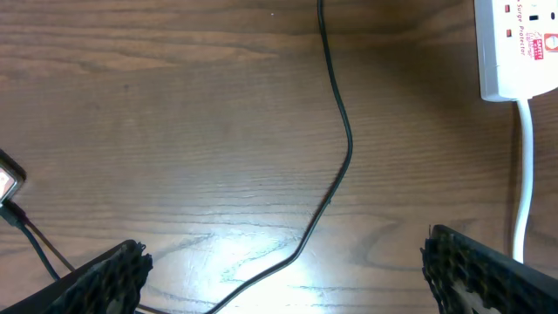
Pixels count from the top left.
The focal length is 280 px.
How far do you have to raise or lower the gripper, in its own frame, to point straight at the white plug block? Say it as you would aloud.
seventy-six millimetres up

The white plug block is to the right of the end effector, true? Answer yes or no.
yes

